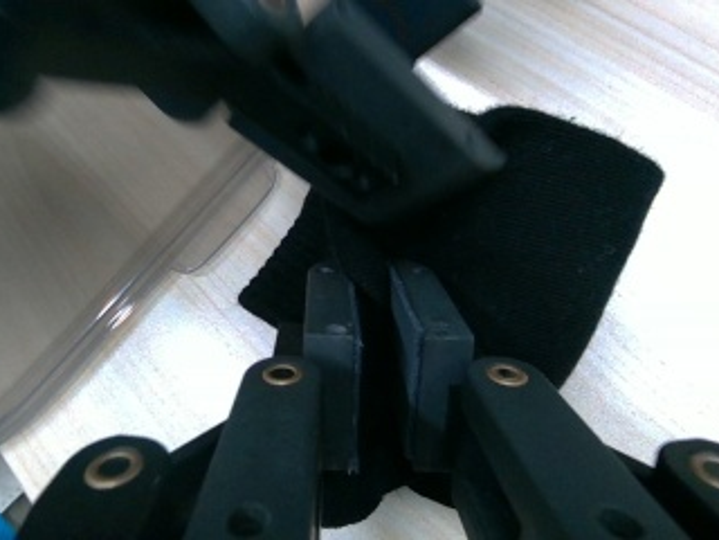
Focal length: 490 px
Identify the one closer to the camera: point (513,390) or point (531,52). Point (513,390)
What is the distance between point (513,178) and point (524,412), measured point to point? 6.0 cm
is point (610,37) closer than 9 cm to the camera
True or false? False
